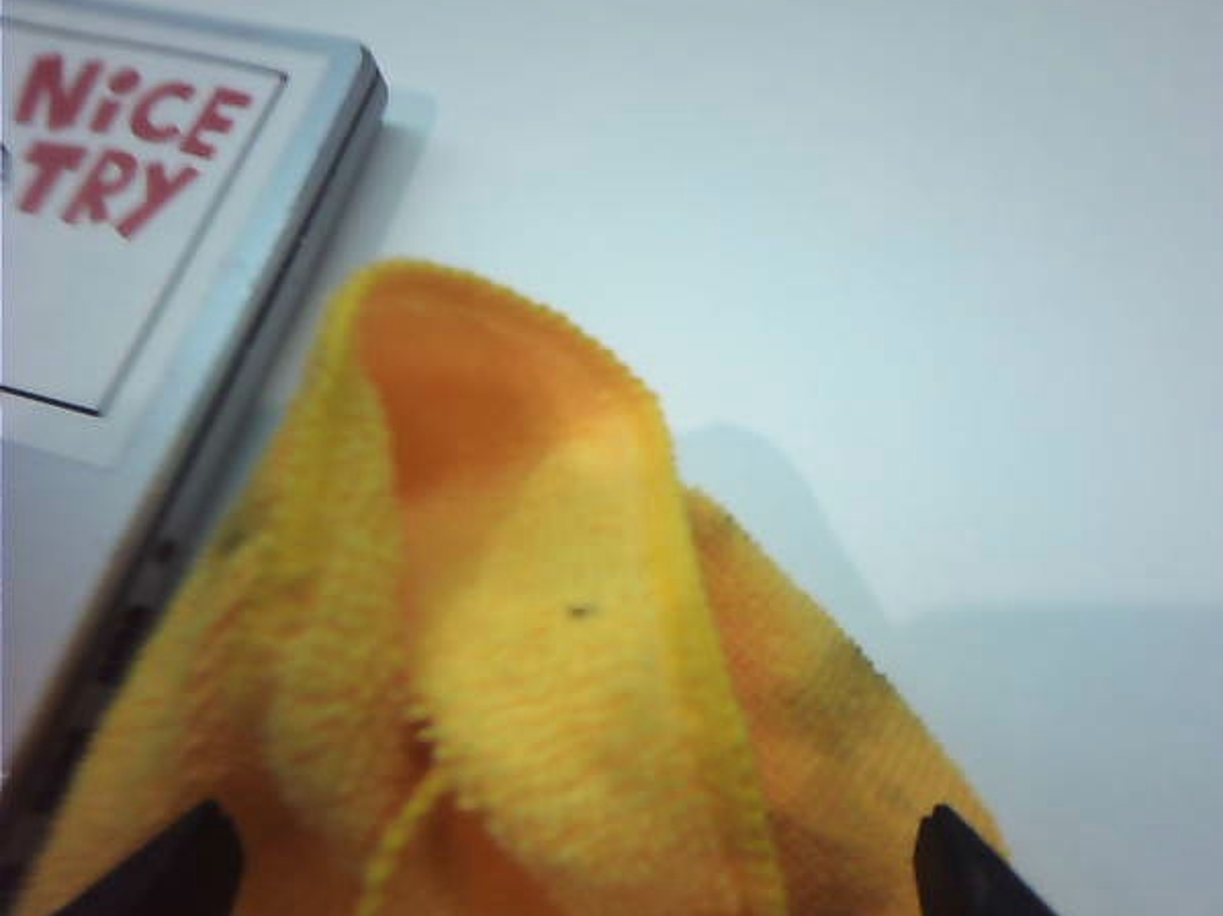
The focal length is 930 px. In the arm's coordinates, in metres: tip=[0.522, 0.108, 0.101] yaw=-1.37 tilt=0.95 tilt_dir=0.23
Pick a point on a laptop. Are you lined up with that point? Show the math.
Laptop: pixel (185, 148)
Going straight down, the gripper lands at: (579, 839)
Offset right in the picture ≈ -0.091 m
Offset up in the picture ≈ 0.126 m
Picture right, in the arm's axes = (cos(yaw), sin(yaw)) = (cos(-1.37), sin(-1.37)) = (0.199, -0.980)
Picture up, in the arm's axes = (-sin(yaw), cos(yaw)) = (0.980, 0.199)
Move = offset right × picture right + offset up × picture up = -0.091 × (0.199, -0.980) + 0.126 × (0.980, 0.199) = (0.105, 0.114) m
Goal = tip + move = (0.522, 0.108) + (0.105, 0.114) = (0.627, 0.222) m
Distance to move = √(0.105² + 0.114²) = 0.155 m
Lined up (within 0.02 m)? 0.155 ≥ 0.02, so no
